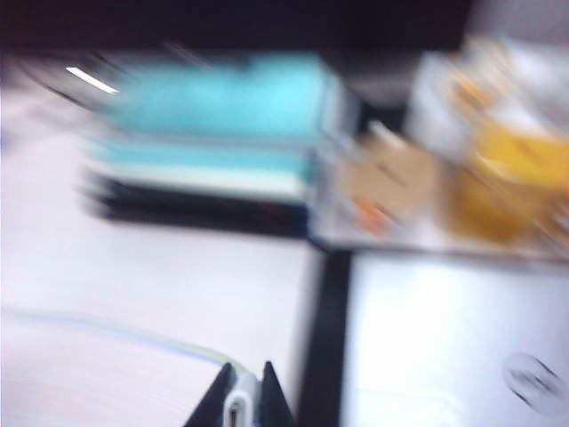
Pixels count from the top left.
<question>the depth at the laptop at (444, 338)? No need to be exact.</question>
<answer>39 cm, roughly.</answer>
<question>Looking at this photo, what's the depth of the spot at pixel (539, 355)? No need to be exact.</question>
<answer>About 38 cm.</answer>
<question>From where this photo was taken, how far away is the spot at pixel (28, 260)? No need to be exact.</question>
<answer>I'd estimate 50 cm.</answer>
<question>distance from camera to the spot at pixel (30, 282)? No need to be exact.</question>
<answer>Its depth is about 49 cm.</answer>
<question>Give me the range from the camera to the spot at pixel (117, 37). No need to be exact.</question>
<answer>Roughly 39 cm.</answer>
